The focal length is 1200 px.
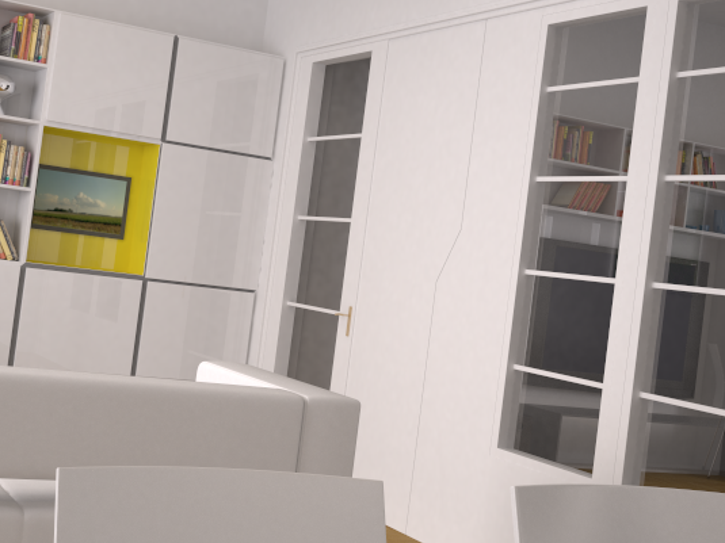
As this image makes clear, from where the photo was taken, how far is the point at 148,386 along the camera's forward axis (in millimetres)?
3114

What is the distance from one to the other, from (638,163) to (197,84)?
329 cm

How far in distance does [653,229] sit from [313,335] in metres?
3.26

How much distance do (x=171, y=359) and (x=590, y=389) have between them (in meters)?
3.10

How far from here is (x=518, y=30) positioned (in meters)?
5.43

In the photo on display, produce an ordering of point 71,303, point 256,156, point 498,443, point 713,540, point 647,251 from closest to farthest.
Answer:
point 713,540, point 647,251, point 498,443, point 71,303, point 256,156

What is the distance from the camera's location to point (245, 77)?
7322mm

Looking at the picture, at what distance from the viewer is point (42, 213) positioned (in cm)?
703

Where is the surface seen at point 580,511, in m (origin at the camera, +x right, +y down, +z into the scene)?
(0.34, 0.37, 1.92)

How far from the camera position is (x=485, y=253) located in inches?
215

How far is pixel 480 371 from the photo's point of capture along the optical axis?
17.8 ft

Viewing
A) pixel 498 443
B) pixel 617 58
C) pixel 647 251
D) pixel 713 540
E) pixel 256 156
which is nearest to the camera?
pixel 713 540

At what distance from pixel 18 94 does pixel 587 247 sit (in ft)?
12.0

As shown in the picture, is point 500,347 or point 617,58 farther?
point 500,347

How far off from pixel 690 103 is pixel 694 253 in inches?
22.3

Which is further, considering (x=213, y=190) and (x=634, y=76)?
(x=213, y=190)

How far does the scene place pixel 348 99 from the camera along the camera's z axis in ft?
24.7

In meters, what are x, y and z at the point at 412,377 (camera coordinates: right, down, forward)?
(0.24, 0.51, 5.87)

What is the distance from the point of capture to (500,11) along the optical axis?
553 cm

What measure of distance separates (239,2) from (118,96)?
48.3 inches

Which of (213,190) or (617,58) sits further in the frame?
(213,190)

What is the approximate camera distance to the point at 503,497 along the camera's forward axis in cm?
519

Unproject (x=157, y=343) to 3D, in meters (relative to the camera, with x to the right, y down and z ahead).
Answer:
(-1.23, 0.43, 7.14)
